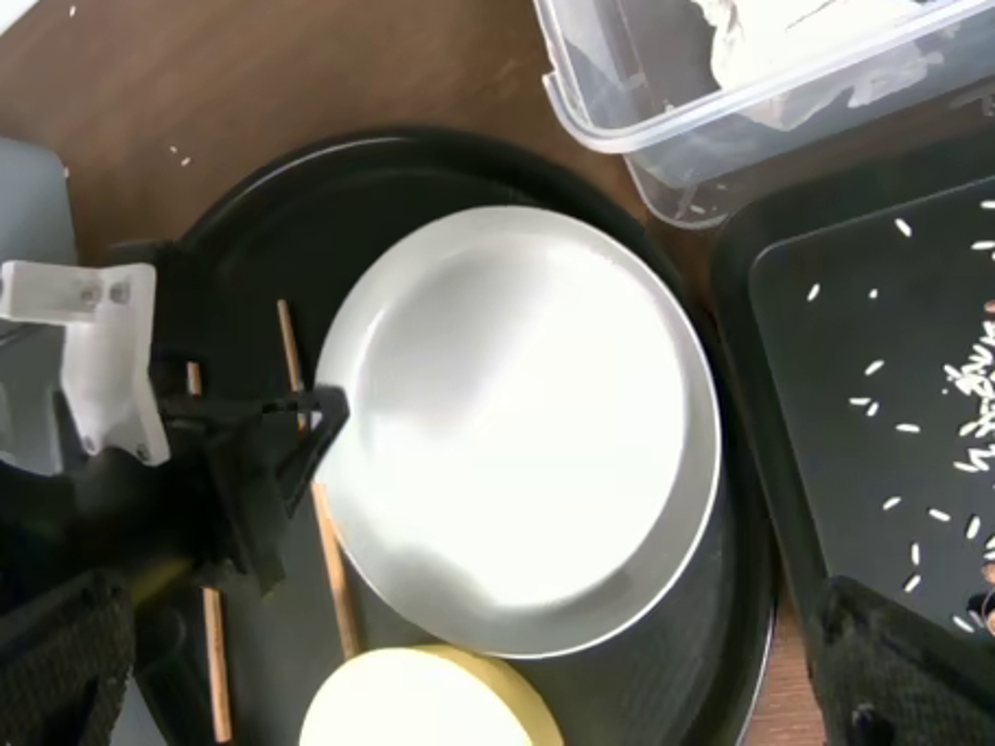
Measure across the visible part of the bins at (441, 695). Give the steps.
True span ≈ 9.5 cm
Edges: (315, 695), (539, 695)
Apparent span = 539 - 315 = 224 px
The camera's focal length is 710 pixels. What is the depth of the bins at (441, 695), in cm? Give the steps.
Distance = focal length × true span / apparent span = 710 × 9.5 / 224 = 30.1 cm
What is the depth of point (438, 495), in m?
0.333
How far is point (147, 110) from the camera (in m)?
0.441
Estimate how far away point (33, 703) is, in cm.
7.5
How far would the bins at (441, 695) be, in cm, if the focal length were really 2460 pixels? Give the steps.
Distance = focal length × true span / apparent span = 2460 × 9.5 / 224 = 104.3 cm
